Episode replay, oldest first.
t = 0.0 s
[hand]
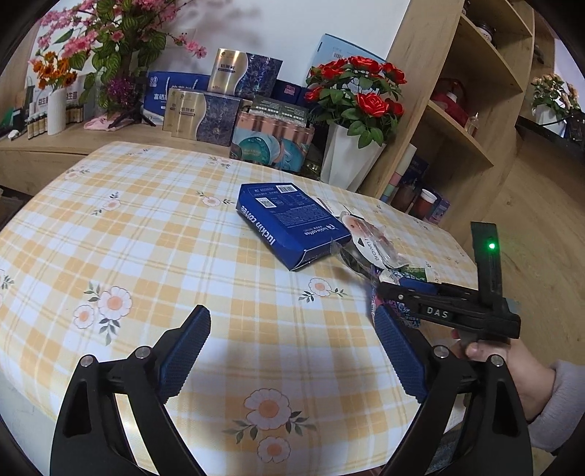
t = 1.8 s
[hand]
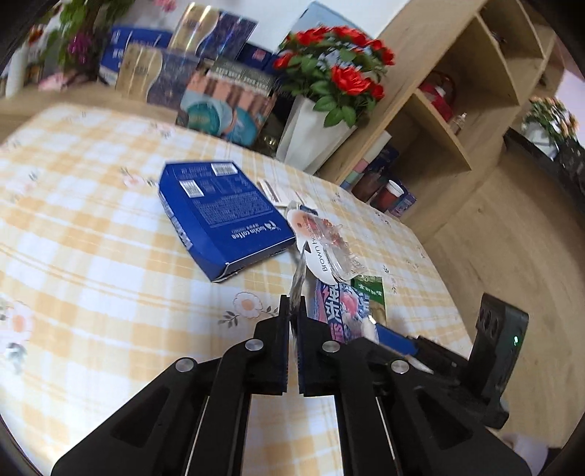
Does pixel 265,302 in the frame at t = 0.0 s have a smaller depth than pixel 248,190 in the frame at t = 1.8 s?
Yes

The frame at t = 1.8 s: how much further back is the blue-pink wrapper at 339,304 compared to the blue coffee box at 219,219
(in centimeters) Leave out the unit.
4

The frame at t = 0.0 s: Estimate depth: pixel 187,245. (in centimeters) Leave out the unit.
26

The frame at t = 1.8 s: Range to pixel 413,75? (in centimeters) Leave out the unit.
37

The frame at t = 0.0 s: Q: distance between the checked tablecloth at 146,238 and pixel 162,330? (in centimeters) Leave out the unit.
13

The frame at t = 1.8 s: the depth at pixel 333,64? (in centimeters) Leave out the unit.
35

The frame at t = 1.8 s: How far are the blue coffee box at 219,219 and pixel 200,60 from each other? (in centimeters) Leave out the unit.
52

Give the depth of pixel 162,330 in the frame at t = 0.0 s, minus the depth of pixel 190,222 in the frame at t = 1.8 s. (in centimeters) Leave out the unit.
-3

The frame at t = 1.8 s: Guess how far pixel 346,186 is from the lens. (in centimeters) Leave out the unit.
64

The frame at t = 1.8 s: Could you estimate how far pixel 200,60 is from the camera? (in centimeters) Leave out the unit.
41

